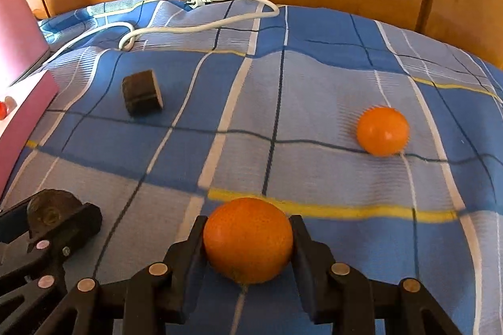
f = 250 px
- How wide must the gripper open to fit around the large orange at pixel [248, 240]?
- roughly 37 millimetres
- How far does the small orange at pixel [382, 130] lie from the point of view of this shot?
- roughly 136 millimetres
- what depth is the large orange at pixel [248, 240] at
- roughly 89 millimetres
